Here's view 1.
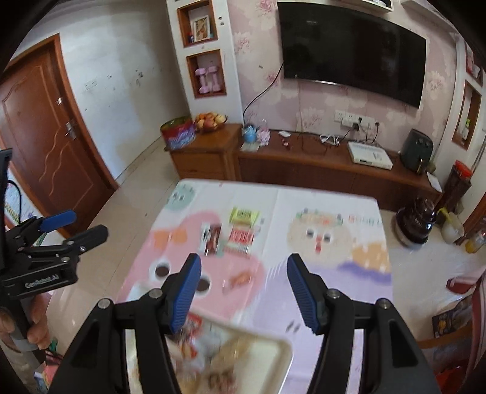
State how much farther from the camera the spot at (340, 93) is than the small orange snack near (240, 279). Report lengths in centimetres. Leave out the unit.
64.8
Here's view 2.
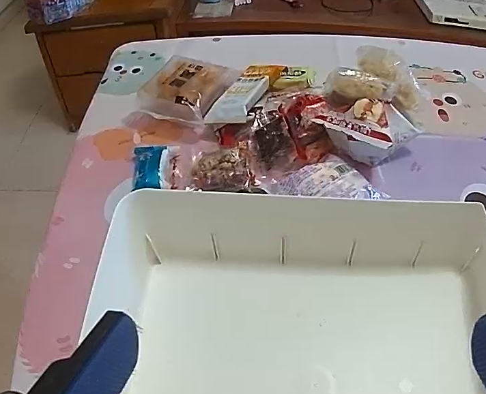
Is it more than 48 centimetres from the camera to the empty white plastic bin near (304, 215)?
no
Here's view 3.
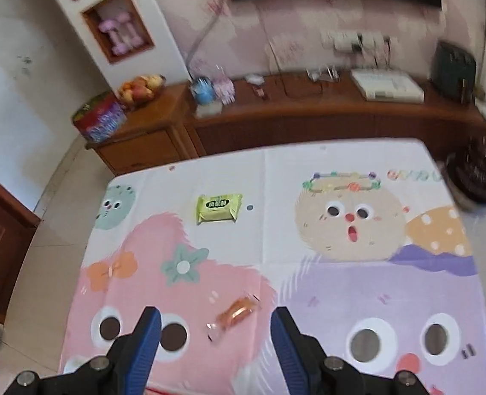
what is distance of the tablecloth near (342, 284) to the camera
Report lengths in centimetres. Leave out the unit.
29.9
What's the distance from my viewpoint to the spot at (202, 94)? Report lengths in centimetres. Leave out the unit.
122.0
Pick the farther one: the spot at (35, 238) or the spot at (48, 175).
spot at (48, 175)
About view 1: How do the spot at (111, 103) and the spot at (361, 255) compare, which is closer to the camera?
spot at (361, 255)
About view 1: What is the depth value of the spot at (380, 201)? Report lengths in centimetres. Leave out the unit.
115.2
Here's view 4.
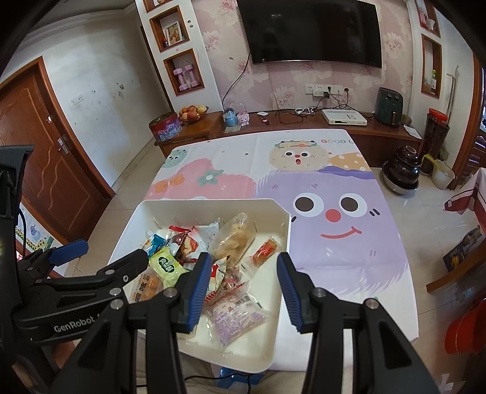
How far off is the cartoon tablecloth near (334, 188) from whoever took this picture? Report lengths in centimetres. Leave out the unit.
38.9
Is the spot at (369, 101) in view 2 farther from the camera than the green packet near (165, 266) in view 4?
yes
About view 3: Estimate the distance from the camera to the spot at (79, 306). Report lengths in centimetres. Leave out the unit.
35.6
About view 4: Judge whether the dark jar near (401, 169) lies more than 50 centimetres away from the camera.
yes
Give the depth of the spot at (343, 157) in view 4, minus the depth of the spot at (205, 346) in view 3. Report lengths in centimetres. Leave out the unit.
17.0
